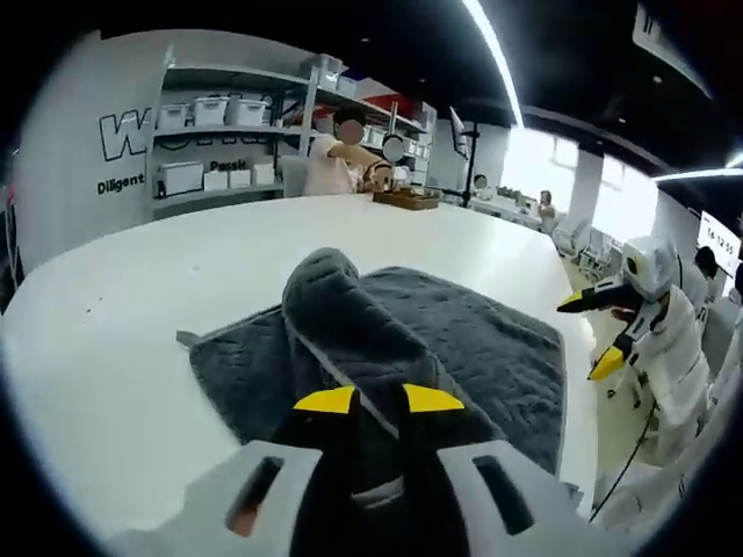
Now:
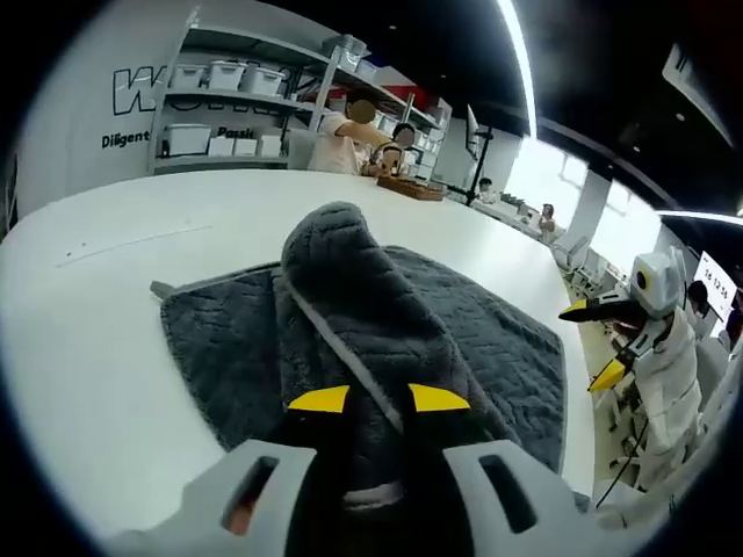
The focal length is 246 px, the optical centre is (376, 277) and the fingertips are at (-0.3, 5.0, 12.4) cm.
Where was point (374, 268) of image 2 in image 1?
[357, 305]
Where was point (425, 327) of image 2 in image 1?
[408, 349]
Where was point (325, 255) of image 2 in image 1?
[314, 301]
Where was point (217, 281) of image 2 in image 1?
[236, 326]
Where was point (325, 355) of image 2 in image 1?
[328, 381]
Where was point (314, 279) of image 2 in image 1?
[309, 322]
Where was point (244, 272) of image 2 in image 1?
[258, 314]
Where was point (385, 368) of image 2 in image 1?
[376, 389]
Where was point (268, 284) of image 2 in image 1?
[281, 323]
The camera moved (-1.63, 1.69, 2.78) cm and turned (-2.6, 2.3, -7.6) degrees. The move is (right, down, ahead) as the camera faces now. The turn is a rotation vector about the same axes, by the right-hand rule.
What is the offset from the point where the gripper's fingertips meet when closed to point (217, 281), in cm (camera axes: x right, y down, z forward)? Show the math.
Same point in image 1: (236, 326)
Lens distortion: too large to triangulate
Depth ≈ 18.9 cm
Right of the camera ≈ -14.3 cm
Down from the camera ≈ 0.4 cm
Offset = (right, down, depth) - fingertips = (-14.3, 0.4, 18.9) - (-0.3, 5.0, 12.4) = (-14.0, -4.6, 6.5) cm
Between the fingers? no
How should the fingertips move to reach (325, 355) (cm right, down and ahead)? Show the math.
Same point in image 1: (328, 381)
Lens distortion: too large to triangulate
Depth ≈ 12.9 cm
Right of the camera ≈ -2.8 cm
Down from the camera ≈ 4.3 cm
Offset = (right, down, depth) - fingertips = (-2.8, 4.3, 12.9) - (-0.3, 5.0, 12.4) = (-2.5, -0.7, 0.5) cm
Between the fingers? maybe
